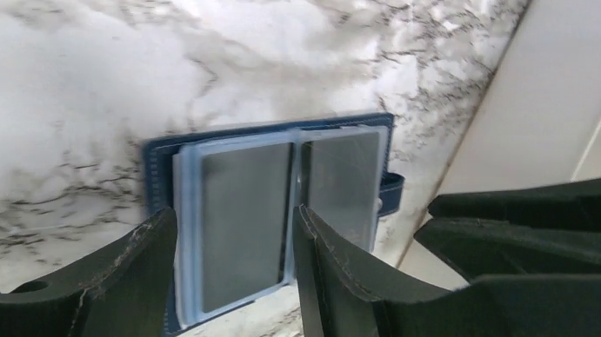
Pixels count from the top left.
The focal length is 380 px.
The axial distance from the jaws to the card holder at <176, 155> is 3 centimetres.
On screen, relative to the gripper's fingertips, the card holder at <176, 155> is higher.
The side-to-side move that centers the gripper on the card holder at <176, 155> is 3 centimetres to the left.
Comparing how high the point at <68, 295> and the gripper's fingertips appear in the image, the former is lower.
